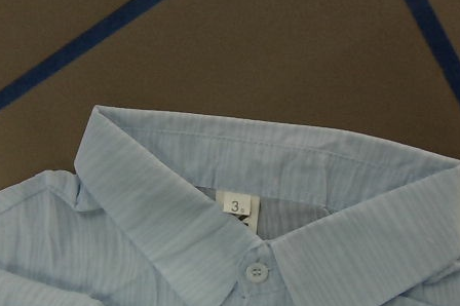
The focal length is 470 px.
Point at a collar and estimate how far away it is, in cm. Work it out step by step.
Pixel: (393, 231)
Opposite edges: (88, 190), (453, 260)
Apparent span = √((453 − 88)² + (260 − 190)²) = 372 px
Real span ≈ 19.7 cm
Depth = focal length × real span ÷ apparent span = 470 × 19.7 ÷ 372 = 24.9 cm
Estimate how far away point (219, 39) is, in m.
0.26
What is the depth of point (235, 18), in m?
0.26
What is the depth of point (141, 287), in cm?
27.3
